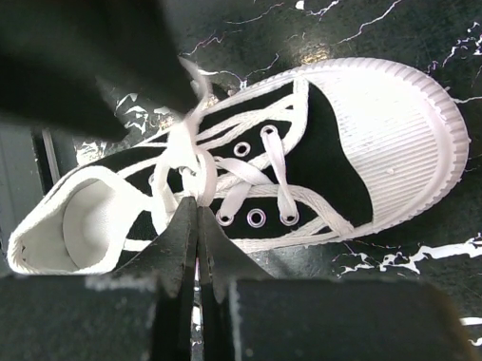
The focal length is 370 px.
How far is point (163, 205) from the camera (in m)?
0.170
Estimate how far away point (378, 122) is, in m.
0.163
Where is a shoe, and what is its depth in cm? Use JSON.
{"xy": [334, 149], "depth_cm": 17.3}
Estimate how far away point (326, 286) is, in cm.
3.4
